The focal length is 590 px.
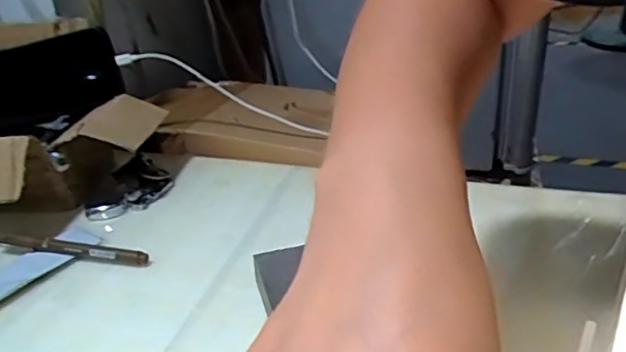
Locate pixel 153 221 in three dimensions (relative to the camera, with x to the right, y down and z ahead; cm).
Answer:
(-14.2, 4.1, 52.4)

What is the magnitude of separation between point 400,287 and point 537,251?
344 mm

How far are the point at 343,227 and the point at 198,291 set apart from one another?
289mm

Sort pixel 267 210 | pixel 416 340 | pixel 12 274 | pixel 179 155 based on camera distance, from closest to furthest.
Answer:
pixel 416 340 → pixel 12 274 → pixel 267 210 → pixel 179 155

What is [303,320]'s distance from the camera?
6.47 inches

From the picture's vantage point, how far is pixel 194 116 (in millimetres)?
696

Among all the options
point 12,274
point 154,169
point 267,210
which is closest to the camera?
point 12,274

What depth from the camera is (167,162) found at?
0.651 metres

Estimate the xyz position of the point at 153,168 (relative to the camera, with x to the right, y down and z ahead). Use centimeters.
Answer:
(-16.1, -0.7, 59.0)

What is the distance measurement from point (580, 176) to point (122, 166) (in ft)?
5.580

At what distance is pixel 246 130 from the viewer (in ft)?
2.171

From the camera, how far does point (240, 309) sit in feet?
1.404

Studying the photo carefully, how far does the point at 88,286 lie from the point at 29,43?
282mm

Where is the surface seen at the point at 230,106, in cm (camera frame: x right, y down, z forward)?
(-9.8, -8.2, 69.4)

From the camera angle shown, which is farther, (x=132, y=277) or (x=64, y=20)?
(x=64, y=20)

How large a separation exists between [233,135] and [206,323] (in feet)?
0.940

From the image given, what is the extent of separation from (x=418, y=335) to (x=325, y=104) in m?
0.584

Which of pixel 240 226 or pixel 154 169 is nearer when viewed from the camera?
pixel 240 226

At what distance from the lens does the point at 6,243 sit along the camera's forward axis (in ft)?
1.624

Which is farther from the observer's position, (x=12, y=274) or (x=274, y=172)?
(x=274, y=172)

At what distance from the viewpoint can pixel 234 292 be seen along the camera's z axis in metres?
0.442

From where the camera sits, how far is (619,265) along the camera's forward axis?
436mm

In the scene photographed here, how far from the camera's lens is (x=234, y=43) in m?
1.063
